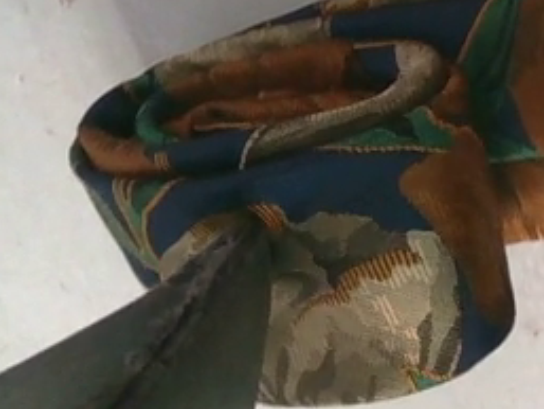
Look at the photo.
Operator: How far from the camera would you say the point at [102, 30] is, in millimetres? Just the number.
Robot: 191
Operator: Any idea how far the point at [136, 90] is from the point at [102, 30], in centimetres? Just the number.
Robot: 2.6
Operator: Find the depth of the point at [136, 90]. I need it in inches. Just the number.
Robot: 6.8
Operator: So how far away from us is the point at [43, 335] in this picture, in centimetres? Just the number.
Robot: 24.7
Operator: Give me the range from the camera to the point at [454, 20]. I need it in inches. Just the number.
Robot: 5.9
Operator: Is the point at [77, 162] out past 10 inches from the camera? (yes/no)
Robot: No
